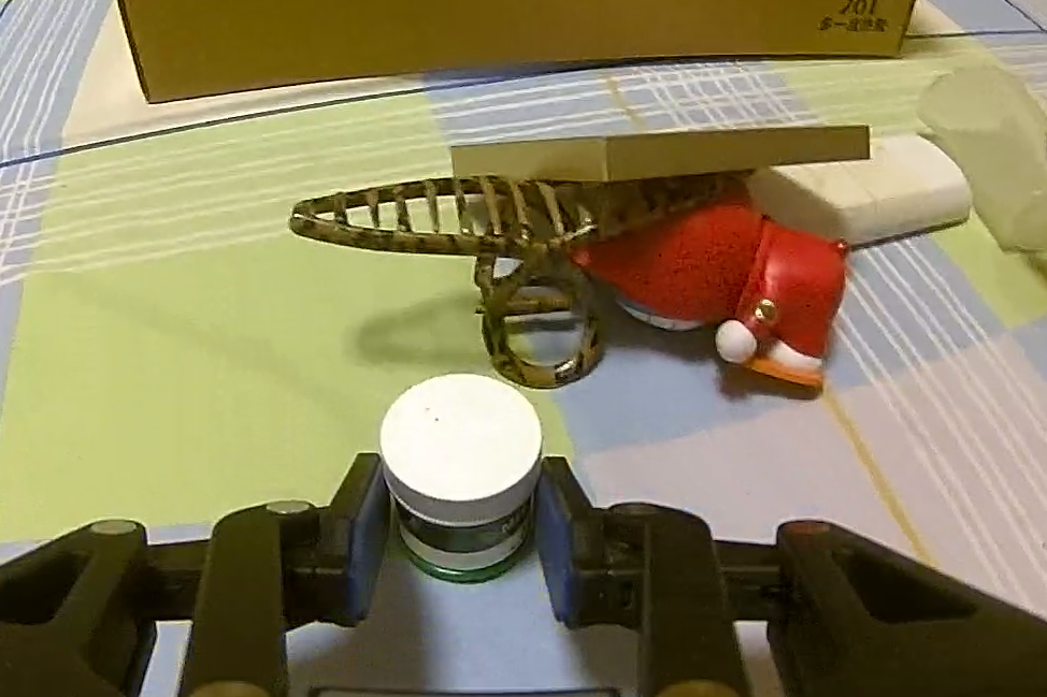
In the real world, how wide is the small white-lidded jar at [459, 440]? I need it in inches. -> 1.0 in
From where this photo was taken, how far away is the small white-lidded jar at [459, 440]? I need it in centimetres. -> 14.2 cm
